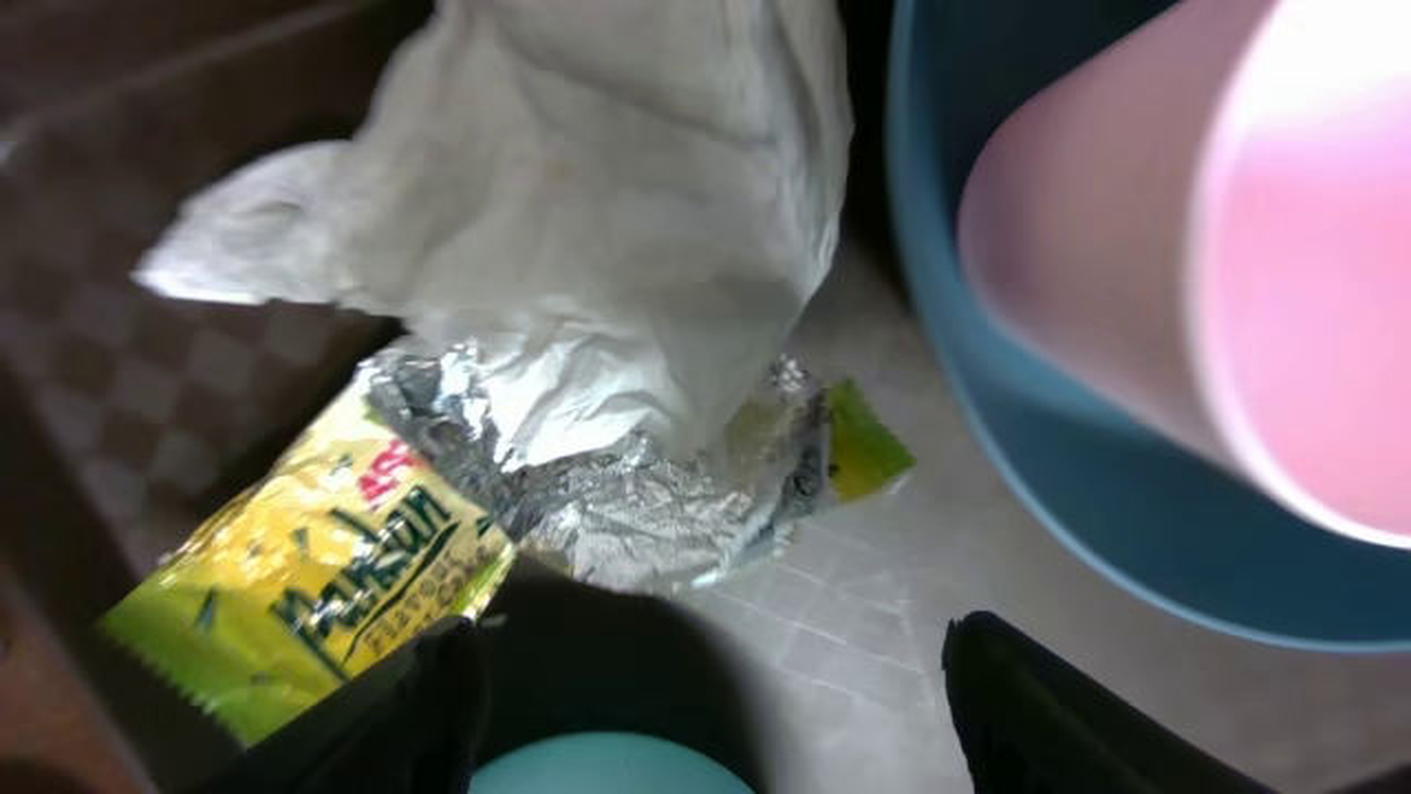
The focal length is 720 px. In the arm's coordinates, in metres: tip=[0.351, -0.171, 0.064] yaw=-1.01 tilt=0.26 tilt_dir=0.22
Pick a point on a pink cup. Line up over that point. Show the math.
Pink cup: pixel (1187, 199)
Spot straight below the gripper: (687, 539)
Error right in the picture ≈ 0.051 m
Error up in the picture ≈ 0.058 m
Picture right, in the arm's axes = (cos(yaw), sin(yaw)) = (cos(-1.01), sin(-1.01)) = (0.532, -0.847)
Picture up, in the arm's axes = (-sin(yaw), cos(yaw)) = (0.847, 0.532)
Move = error right * picture right + error up * picture up = 0.051 * (0.532, -0.847) + 0.058 * (0.847, 0.532) = (0.076, -0.012) m
Goal = tip + move = (0.351, -0.171) + (0.076, -0.012) = (0.427, -0.183) m
Length of the move = sqrt(0.076^2 + (-0.012)^2) = 0.077 m
Lined up before moving (within 0.02 m)? 0.077 >= 0.02, so no
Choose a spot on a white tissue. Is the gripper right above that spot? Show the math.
White tissue: pixel (576, 201)
Spot straight below the gripper: (687, 539)
Error right in the picture ≈ -0.020 m
Error up in the picture ≈ 0.060 m
Picture right, in the arm's axes = (cos(yaw), sin(yaw)) = (cos(-1.01), sin(-1.01)) = (0.532, -0.847)
Picture up, in the arm's axes = (-sin(yaw), cos(yaw)) = (0.847, 0.532)
Move = error right * picture right + error up * picture up = -0.020 * (0.532, -0.847) + 0.060 * (0.847, 0.532) = (0.040, 0.049) m
Goal = tip + move = (0.351, -0.171) + (0.040, 0.049) = (0.391, -0.122) m
Length of the move = sqrt(0.040^2 + 0.049^2) = 0.063 m
Lined up (within 0.02 m)? 0.063 >= 0.02, so no
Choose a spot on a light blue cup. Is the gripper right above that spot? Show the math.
Light blue cup: pixel (1187, 539)
Spot straight below the gripper: (687, 539)
Error right in the picture ≈ 0.104 m
Error up in the picture ≈ -0.005 m
Picture right, in the arm's axes = (cos(yaw), sin(yaw)) = (cos(-1.01), sin(-1.01)) = (0.532, -0.847)
Picture up, in the arm's axes = (-sin(yaw), cos(yaw)) = (0.847, 0.532)
Move = error right * picture right + error up * picture up = 0.104 * (0.532, -0.847) + (-0.005) * (0.847, 0.532) = (0.051, -0.091) m
Goal = tip + move = (0.351, -0.171) + (0.051, -0.091) = (0.402, -0.262) m
Length of the move = sqrt(0.051^2 + (-0.091)^2) = 0.104 m
Lined up (within 0.02 m)? 0.104 >= 0.02, so no
